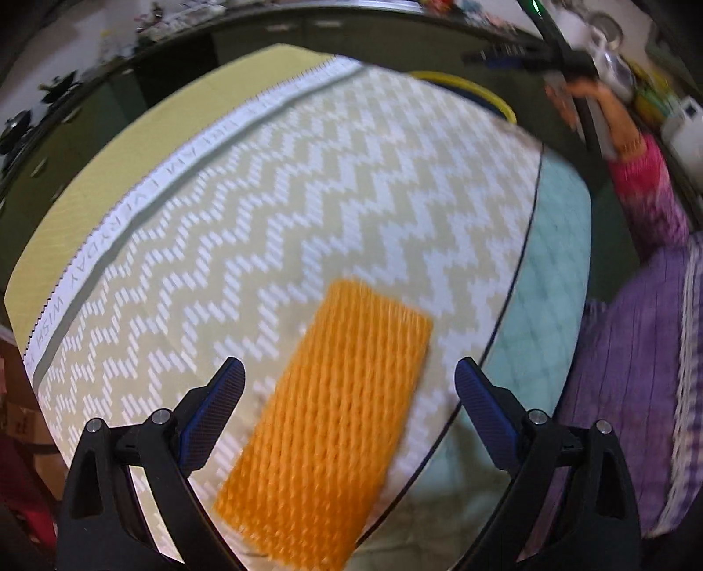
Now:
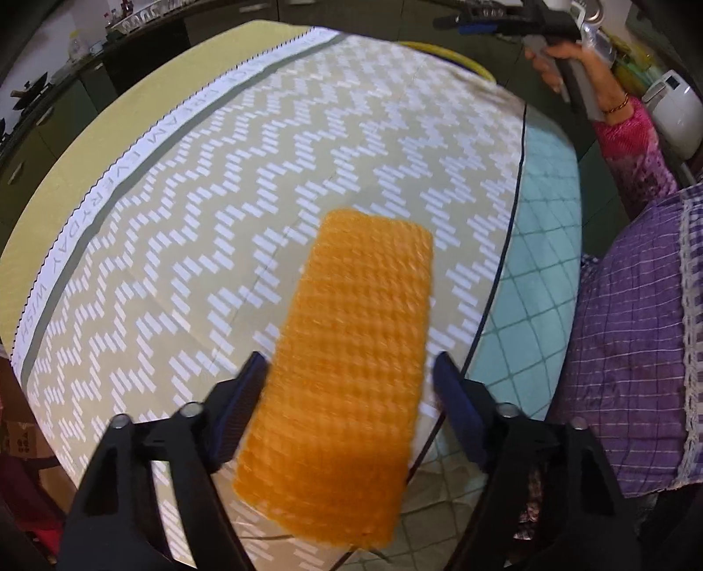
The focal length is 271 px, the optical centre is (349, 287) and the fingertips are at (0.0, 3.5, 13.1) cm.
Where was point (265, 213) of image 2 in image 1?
[271, 268]
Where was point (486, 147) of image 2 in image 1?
[497, 200]
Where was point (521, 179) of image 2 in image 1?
[529, 236]
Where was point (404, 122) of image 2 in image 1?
[415, 173]
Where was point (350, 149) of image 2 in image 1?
[359, 204]
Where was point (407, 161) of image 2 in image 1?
[414, 219]
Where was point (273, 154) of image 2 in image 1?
[283, 204]
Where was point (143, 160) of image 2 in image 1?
[160, 192]
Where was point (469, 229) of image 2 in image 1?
[468, 294]
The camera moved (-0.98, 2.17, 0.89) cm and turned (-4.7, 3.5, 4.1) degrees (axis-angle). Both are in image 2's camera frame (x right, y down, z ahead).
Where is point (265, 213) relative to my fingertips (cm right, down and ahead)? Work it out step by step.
Same point in image 1: (271, 268)
Lens distortion: too large to triangulate
Estimated depth ≈ 14.7 cm
Right of the camera ≈ -4.9 cm
Down from the camera ≈ -4.3 cm
From the fingertips = (right, down, depth) - fingertips = (-4.9, -4.3, 14.7) - (0.0, 3.5, 13.1) = (-4.9, -7.8, 1.6) cm
Would closing now pinch that exact spot? no
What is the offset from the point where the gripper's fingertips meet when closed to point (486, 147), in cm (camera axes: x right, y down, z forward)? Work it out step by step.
Same point in image 1: (497, 200)
Lens distortion: too large to triangulate
Estimated depth ≈ 18.2 cm
Right of the camera ≈ 11.4 cm
Down from the camera ≈ -11.7 cm
From the fingertips = (right, down, depth) - fingertips = (11.4, -11.7, 18.2) - (0.0, 3.5, 13.1) = (11.4, -15.2, 5.1) cm
Would closing now pinch that exact spot? no
